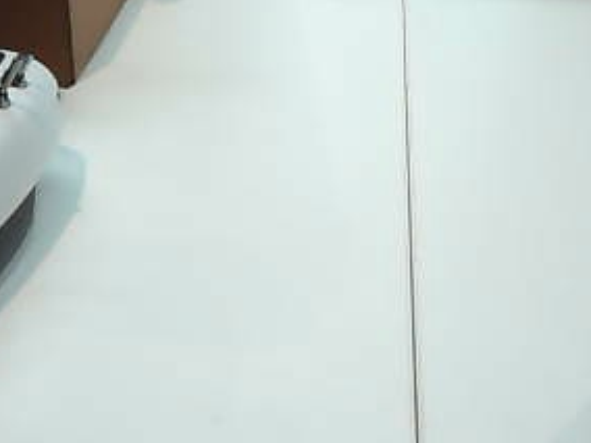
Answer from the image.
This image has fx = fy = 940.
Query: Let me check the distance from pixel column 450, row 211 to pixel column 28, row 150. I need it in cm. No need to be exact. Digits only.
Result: 18
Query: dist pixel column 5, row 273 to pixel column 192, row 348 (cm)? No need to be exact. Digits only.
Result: 8
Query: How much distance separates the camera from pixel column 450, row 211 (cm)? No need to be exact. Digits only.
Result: 41
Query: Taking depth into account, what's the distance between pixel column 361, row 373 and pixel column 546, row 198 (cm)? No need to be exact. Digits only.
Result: 14
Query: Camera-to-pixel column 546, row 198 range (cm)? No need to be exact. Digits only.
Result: 42
